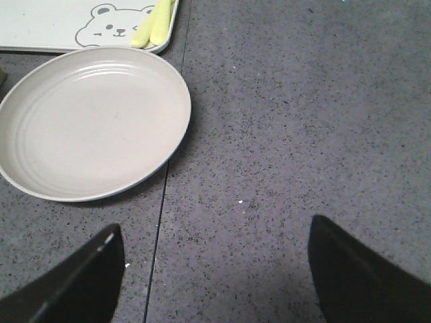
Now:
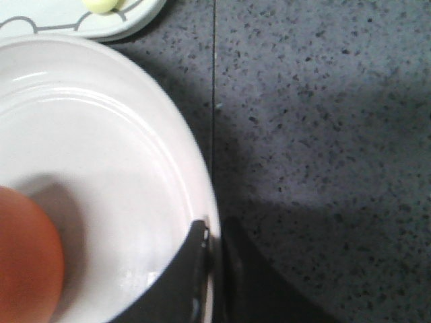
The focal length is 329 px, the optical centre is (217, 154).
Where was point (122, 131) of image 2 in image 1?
[146, 86]
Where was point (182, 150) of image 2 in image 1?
[170, 90]
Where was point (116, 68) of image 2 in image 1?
[151, 62]
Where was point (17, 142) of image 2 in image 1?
[99, 86]
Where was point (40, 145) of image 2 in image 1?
[109, 88]
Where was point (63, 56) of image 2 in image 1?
[130, 56]
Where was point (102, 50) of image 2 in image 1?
[148, 55]
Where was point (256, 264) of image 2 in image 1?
on the gripper
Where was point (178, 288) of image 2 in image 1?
on the gripper
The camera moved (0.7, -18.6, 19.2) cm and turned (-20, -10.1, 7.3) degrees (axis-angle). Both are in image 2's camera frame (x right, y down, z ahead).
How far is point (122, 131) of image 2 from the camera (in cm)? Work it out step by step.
Match in image 1: (146, 86)
Lens distortion: small
With the camera's turn undone = (146, 86) rotated by (20, 10.1, -7.3) degrees = (183, -37)
Parallax in y = -37 - 131 = -168 px
Pixels from centre = -37 - 154 = -191 px
Depth = (focal length · move down - pixels from centre · move ahead) / parallax = (329 · (-18.6) - (-191) · 19.2) / (-168) = (-6119.4 - (-3667.2)) / (-168) = -2452.2 / (-168) = 14.6 cm
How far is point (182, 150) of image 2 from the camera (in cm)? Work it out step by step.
Match in image 1: (170, 90)
Lens distortion: small
With the camera's turn undone = (170, 90) rotated by (20, 10.1, -7.3) degrees = (210, -38)
Parallax in y = -38 - 150 = -188 px
Pixels from centre = -38 - 154 = -192 px
Depth = (focal length · move down - pixels from centre · move ahead) / parallax = (329 · (-18.6) - (-192) · 19.2) / (-188) = (-6119.4 - (-3686.4)) / (-188) = -2433 / (-188) = 12.9 cm
